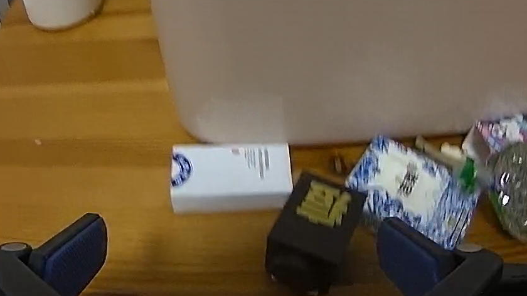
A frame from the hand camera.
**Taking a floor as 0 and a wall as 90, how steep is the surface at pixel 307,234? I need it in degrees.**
1 deg

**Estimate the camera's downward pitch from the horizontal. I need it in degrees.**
50 deg

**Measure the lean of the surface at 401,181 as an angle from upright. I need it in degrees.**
88 deg

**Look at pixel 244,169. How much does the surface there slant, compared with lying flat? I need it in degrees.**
2 deg

